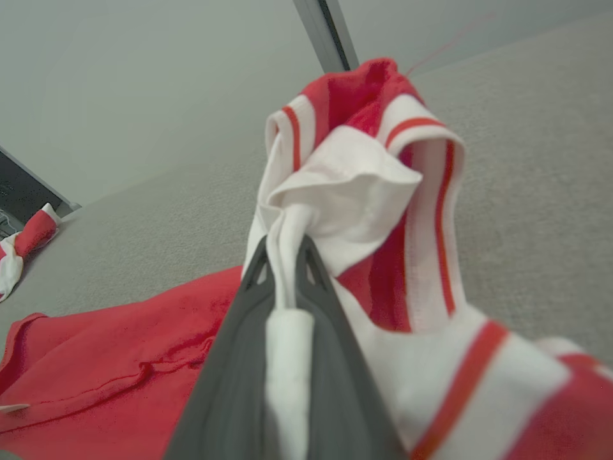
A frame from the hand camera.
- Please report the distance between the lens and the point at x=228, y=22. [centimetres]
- About 53.7 centimetres.
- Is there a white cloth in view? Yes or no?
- Yes.
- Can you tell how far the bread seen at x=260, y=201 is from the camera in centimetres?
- Not found.
